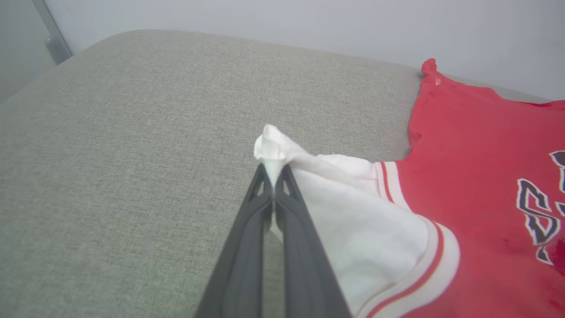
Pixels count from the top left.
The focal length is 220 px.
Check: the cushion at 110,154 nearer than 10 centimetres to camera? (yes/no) no
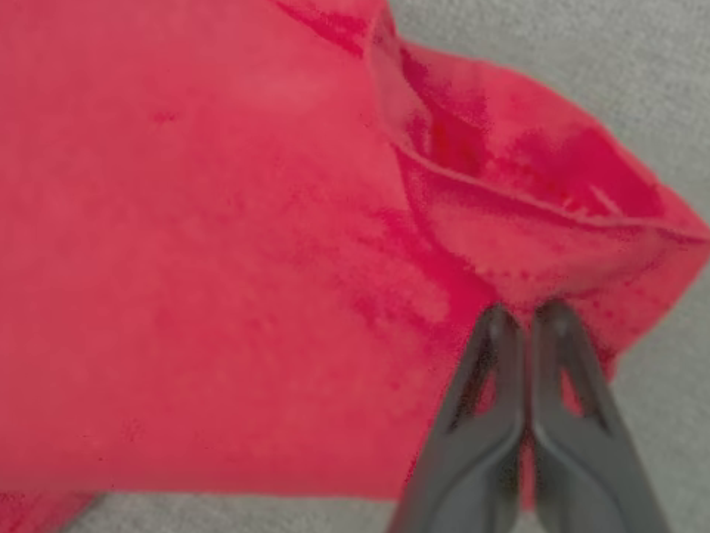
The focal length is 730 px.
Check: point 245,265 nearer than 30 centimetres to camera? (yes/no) yes
